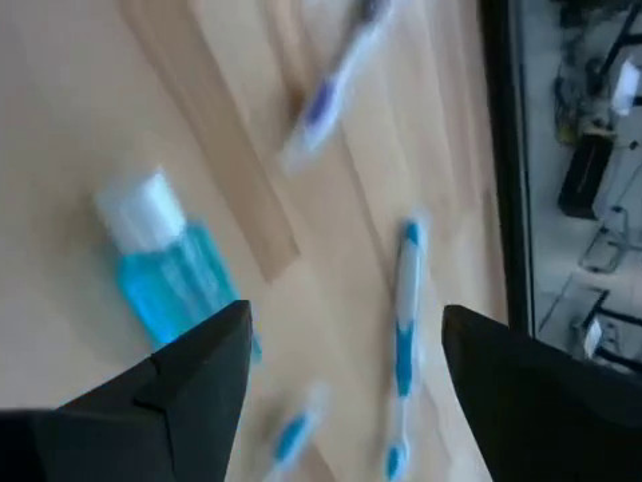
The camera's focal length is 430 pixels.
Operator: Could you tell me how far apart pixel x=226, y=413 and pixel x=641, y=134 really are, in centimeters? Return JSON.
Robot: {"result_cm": 399.9}
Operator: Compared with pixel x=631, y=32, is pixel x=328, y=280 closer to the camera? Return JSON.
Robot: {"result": true}
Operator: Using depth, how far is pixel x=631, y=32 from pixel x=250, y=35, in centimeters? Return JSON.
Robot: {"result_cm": 329.2}
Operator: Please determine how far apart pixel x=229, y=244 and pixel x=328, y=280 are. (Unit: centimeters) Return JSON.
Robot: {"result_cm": 6.5}
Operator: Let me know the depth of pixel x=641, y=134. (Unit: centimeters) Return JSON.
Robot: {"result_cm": 321.1}
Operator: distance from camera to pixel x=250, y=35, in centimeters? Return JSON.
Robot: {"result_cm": 16.2}
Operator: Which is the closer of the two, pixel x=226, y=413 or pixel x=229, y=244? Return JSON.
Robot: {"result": "pixel x=226, y=413"}
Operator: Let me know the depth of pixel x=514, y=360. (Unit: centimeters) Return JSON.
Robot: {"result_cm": 7.7}
